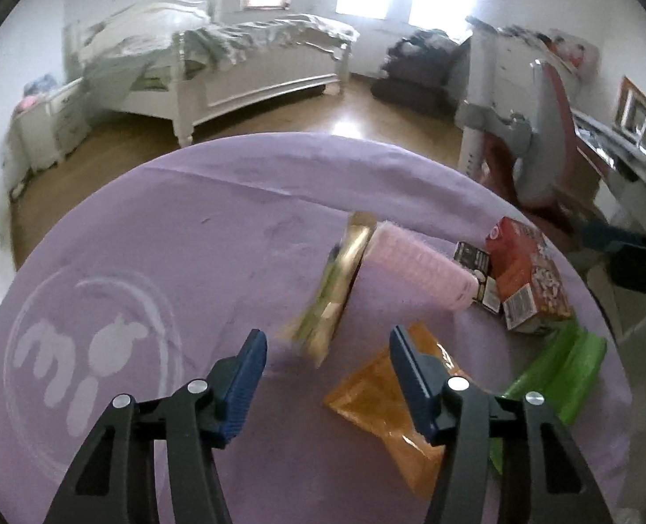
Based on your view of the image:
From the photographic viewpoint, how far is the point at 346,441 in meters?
0.103

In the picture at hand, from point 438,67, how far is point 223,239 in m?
2.915

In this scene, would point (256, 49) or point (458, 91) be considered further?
point (458, 91)

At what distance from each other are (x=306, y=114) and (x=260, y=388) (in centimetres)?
215.9

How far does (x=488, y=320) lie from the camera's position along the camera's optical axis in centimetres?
15.7

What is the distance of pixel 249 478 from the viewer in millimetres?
87

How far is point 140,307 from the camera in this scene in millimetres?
131

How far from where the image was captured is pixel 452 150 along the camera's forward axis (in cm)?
190.0

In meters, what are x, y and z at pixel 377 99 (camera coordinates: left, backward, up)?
(-0.561, -2.494, 1.726)

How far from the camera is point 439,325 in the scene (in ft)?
0.495

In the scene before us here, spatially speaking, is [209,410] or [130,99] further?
[130,99]

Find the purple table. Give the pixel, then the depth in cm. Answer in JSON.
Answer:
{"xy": [167, 218], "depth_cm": 17.8}

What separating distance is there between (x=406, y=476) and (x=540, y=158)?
71.3 cm

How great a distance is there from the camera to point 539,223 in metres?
0.548

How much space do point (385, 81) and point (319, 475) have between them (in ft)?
10.171

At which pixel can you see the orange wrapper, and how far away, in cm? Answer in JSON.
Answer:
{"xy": [378, 395], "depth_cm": 11.4}

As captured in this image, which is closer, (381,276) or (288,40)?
(381,276)

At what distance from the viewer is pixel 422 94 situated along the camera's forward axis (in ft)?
7.395

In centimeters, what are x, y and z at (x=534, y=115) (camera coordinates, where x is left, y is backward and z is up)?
(-53.1, -46.2, 37.8)
